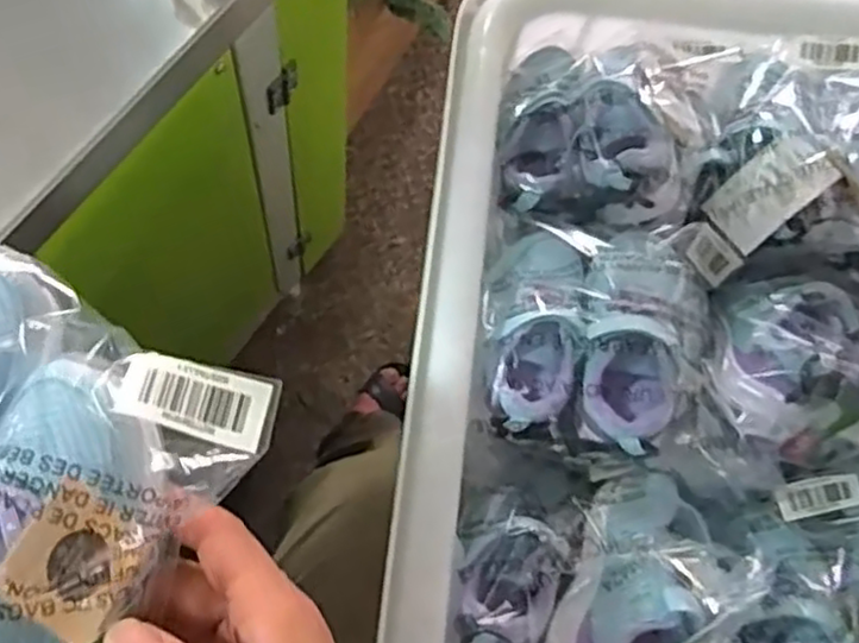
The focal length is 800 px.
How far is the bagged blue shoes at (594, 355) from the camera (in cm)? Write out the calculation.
Edge pixels: (579, 232), (579, 453)
Real span ~ 15.1 cm
Span in pixels = 453 - 232 = 221 px
Distance = focal length * real span / span in pixels = 800 * 15.1 / 221 = 54.7 cm
